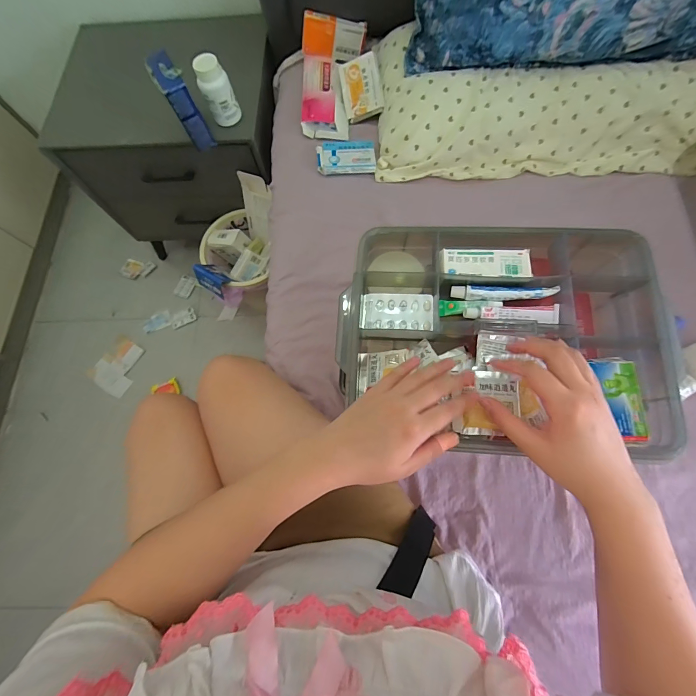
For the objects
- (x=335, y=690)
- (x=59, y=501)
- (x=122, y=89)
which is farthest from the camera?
(x=59, y=501)

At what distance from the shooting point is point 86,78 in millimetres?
713

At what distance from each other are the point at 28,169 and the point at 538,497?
62.74 inches

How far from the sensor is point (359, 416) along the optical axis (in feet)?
1.04

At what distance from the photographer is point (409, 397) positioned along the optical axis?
0.31 meters

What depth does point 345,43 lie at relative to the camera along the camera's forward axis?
68.9 centimetres

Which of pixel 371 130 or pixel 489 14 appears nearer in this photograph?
pixel 489 14

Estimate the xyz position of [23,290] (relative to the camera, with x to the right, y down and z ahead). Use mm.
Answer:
(-954, -170, 987)

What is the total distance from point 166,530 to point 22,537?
961 millimetres

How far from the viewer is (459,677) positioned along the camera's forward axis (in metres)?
0.20

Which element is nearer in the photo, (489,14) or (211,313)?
(489,14)

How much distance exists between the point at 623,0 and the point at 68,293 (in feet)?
5.06

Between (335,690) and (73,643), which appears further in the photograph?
(73,643)

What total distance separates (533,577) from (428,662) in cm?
36.5

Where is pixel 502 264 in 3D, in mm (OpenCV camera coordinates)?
(185, -99, 402)

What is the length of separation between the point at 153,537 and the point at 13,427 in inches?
38.28

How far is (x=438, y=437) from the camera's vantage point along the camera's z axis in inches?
12.46

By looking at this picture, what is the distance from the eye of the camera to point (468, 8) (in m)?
0.53

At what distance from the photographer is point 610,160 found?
2.107ft

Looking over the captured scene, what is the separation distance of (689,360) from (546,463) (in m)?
0.43

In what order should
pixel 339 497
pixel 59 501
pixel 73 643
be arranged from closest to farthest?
pixel 73 643 → pixel 339 497 → pixel 59 501

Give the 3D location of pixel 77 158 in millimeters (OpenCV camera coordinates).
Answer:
(-570, -399, 706)

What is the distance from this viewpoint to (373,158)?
0.66 metres
